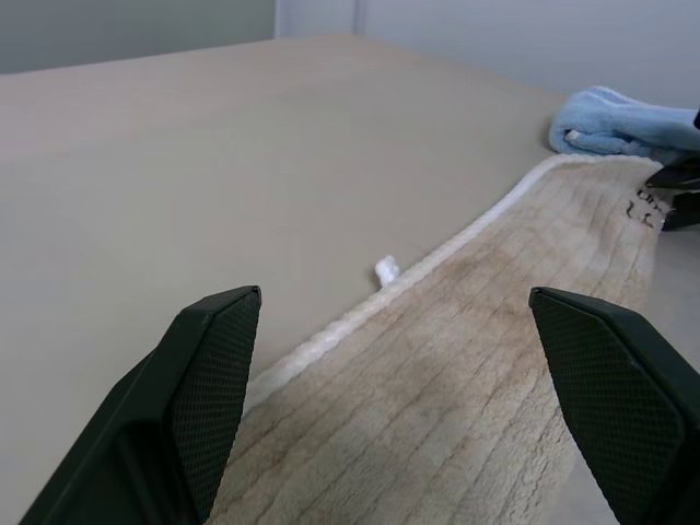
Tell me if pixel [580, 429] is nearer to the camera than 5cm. no
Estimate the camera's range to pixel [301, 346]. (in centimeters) 18.0
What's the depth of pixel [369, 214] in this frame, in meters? 0.272
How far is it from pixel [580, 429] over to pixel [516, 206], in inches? 9.2
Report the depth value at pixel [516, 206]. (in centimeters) 29.4
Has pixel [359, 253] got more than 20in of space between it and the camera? no
